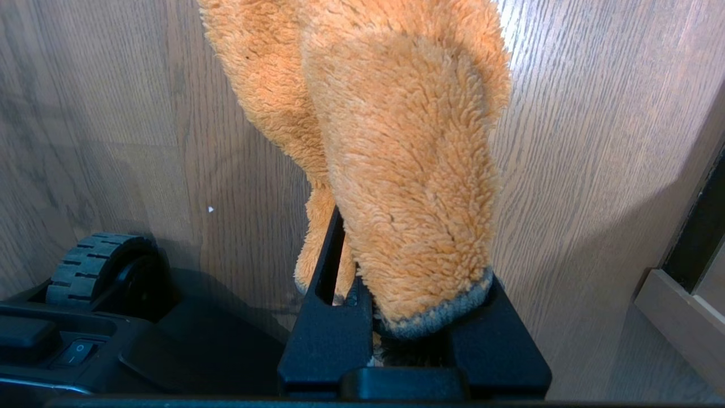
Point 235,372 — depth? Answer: Depth: 421 mm.
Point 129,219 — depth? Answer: Depth: 495 mm.
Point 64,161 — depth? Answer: Depth: 466 mm.
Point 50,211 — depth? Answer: Depth: 498 mm.
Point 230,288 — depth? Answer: Depth: 530 mm.
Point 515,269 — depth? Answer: Depth: 499 mm.
